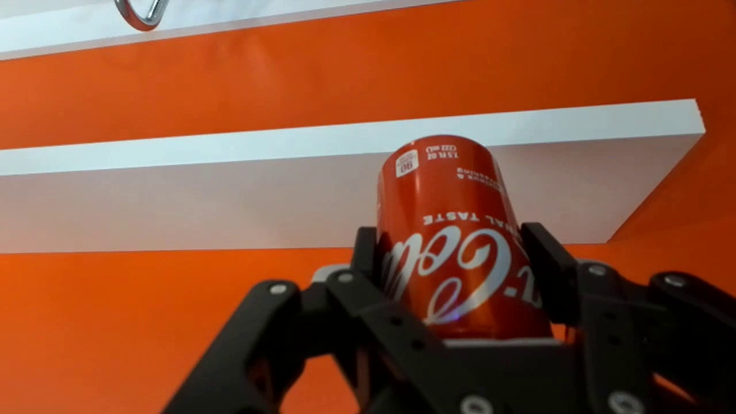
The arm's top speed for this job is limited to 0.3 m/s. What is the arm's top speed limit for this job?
The arm's top speed is limited to 0.3 m/s.
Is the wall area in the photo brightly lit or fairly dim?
Fairly dim, with some shadow
Tell me which of the can at (449,190) and point (223,224) sits nearer to the lens. Format: JSON
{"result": "can at (449,190)"}
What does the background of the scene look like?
There are white shelf-like boards against a bright orange wall.
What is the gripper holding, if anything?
A red Coca-Cola can
